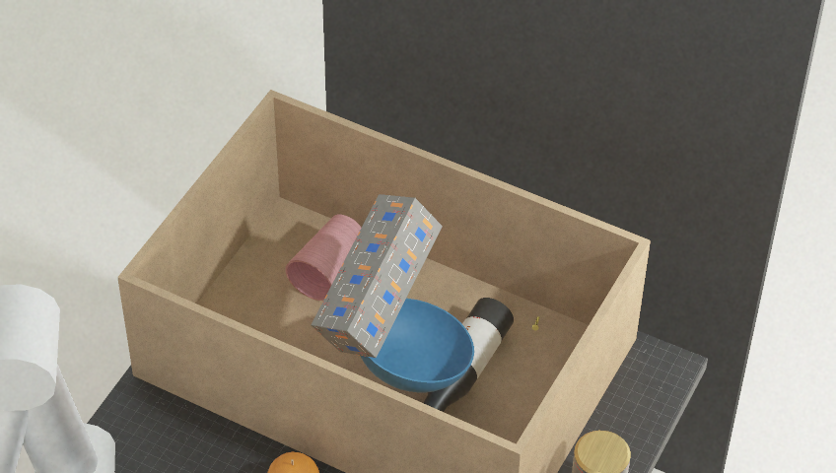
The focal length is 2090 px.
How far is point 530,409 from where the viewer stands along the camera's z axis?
291.8 centimetres

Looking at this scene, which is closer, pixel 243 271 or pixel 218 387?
pixel 218 387

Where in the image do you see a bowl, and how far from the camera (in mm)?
[423,350], 2912 mm

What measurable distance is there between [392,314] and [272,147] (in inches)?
15.96

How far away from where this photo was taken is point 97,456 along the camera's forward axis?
2.71 metres

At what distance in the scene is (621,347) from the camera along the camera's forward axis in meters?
2.93

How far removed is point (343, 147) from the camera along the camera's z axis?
3007 millimetres

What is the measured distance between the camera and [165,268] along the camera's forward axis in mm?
2886

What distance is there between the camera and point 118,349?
3762mm

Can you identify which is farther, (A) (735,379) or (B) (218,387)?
(A) (735,379)

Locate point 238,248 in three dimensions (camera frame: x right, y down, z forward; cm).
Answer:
(-26.7, 1.8, 309.8)

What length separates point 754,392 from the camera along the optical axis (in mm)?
3713

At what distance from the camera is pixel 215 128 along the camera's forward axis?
4119 mm

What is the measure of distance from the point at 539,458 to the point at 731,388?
2.368 feet

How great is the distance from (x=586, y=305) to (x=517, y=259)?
11.9 cm

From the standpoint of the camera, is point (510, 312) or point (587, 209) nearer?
point (510, 312)

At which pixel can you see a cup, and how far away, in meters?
(322,257), 2.995 meters

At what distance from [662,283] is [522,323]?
330 mm

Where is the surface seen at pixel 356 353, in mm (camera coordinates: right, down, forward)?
(-83, 157, 2799)
